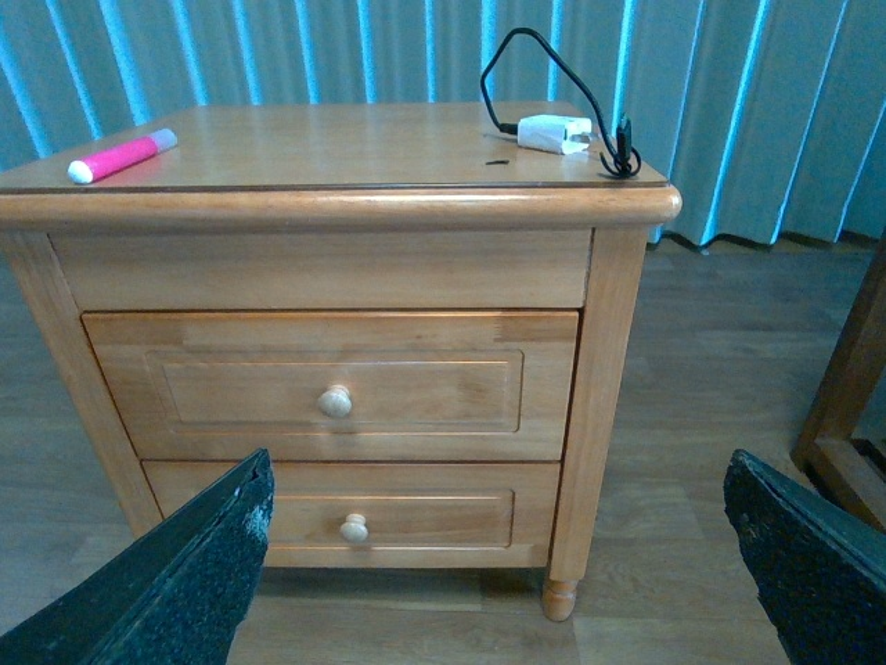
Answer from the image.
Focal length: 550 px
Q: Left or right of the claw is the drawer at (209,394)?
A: Left.
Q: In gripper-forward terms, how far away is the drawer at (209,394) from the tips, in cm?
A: 28.9 cm.
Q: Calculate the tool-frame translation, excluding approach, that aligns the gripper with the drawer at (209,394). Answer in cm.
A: Left: 20.0 cm; down: 19.3 cm.
